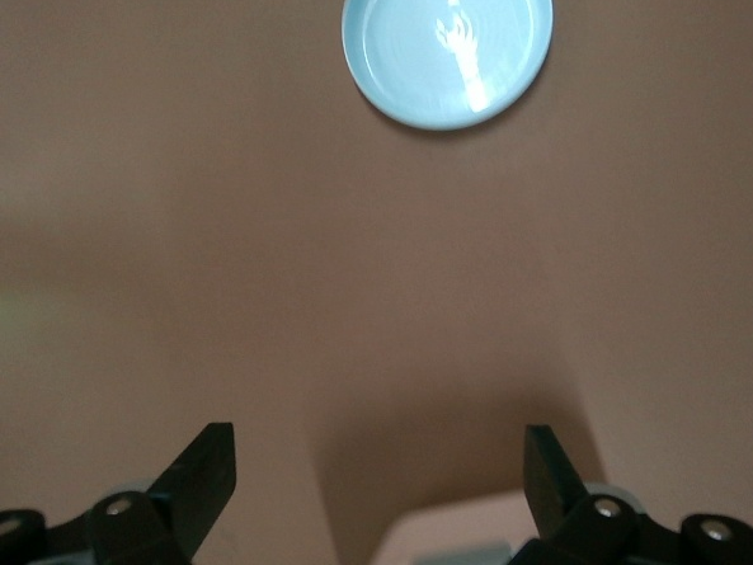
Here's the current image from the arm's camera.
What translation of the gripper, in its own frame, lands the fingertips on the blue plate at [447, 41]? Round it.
Right: 2 in, then up: 9 in, then forward: 12 in
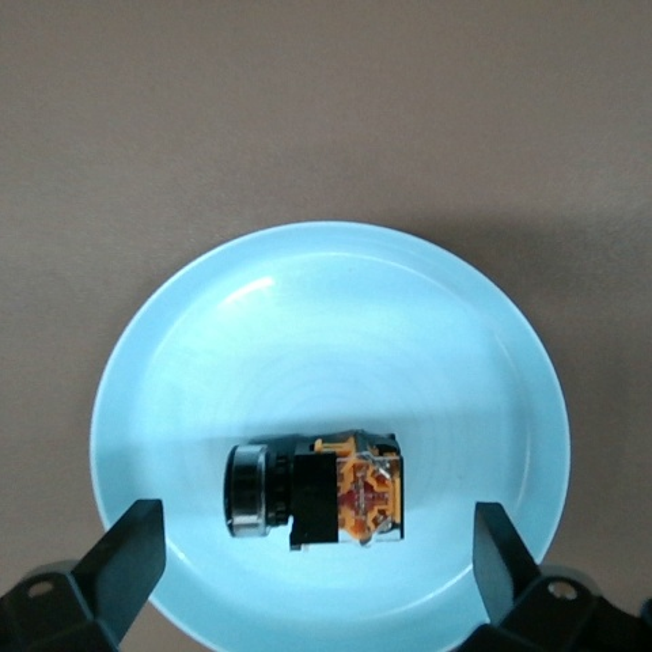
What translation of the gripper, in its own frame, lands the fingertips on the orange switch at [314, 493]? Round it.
Left: 0 in, then up: 0 in, then forward: 1 in
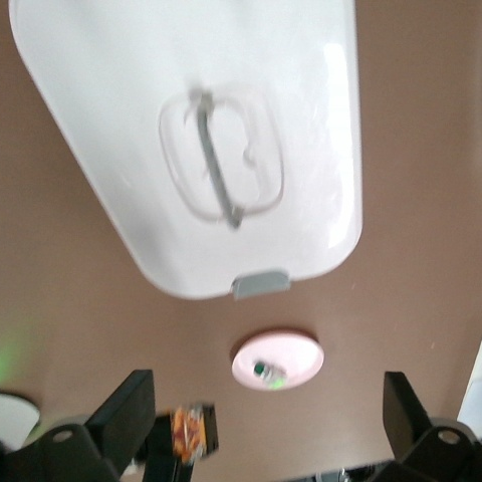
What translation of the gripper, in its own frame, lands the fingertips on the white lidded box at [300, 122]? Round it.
Right: 1 in, then up: 6 in, then forward: 7 in
